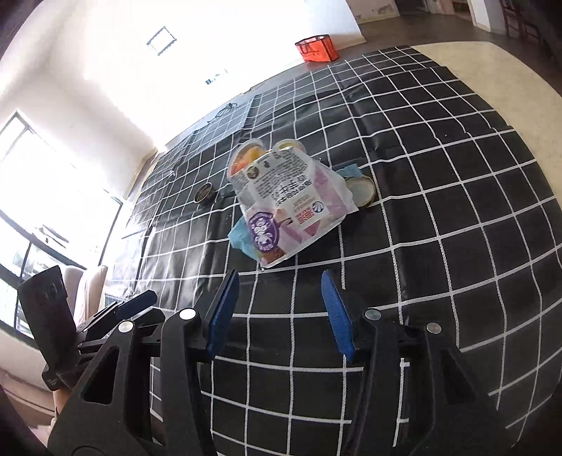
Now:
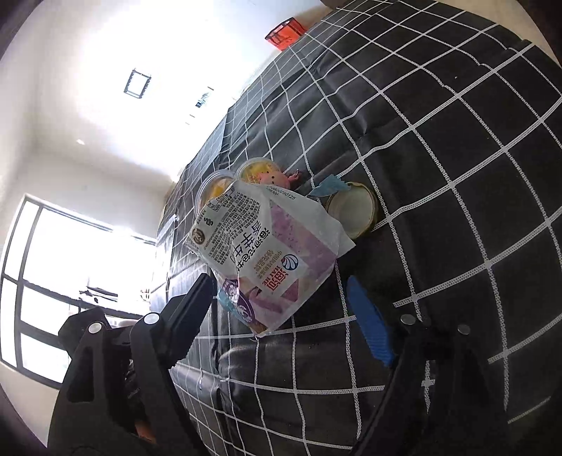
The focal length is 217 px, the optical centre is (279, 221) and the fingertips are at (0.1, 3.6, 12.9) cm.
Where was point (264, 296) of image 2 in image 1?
[293, 227]
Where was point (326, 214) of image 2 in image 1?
[345, 186]
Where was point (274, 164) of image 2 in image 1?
[304, 149]
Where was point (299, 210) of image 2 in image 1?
[331, 177]
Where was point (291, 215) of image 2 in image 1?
[327, 177]
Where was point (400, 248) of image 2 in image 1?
[386, 218]
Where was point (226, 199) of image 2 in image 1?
[286, 153]
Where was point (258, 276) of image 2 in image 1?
[294, 210]
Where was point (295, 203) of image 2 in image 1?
[330, 172]
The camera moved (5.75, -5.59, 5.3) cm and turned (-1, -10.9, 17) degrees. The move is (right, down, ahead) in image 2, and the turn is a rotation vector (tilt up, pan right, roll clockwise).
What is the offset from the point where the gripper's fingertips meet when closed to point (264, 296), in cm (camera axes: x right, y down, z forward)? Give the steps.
Same point in image 1: (293, 227)
Lens distortion: small
Corrected for the turn = (293, 227) rotated by (1, 10.9, -17) degrees = (335, 213)
Disparity in y = 213 - 296 = -83 px
Pixels from centre = 213 - 221 = -8 px
Depth = (focal length * move down - pixels from centre * move ahead) / disparity = (217 * (-5.59) - (-8) * 5.3) / (-83) = (-1213.03 - (-42.4)) / (-83) = -1170.63 / (-83) = 14.1 cm
Right of the camera ≈ -1.0 cm
Down from the camera ≈ 5.1 cm
From the fingertips = (right, down, depth) - fingertips = (-1.0, 5.1, 14.1) - (0.1, 3.6, 12.9) = (-1.1, 1.5, 1.2) cm
Between the fingers? maybe
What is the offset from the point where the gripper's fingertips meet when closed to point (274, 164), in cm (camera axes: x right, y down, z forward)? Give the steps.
Same point in image 1: (304, 149)
Lens distortion: small
Corrected for the turn = (304, 149) rotated by (1, 10.9, -17) degrees = (323, 132)
Disparity in x = 323 - 274 = 49 px
Pixels from centre = 323 - 279 = 44 px
Depth = (focal length * move right - pixels from centre * move ahead) / disparity = (217 * 5.75 - 44 * 5.3) / 49 = (1247.75 - 233.2) / 49 = 1014.55 / 49 = 20.7 cm
Right of the camera ≈ -0.5 cm
Down from the camera ≈ -5.7 cm
From the fingertips = (right, down, depth) - fingertips = (-0.5, -5.7, 20.7) - (0.1, 3.6, 12.9) = (-0.6, -9.3, 7.8) cm
Between the fingers? no
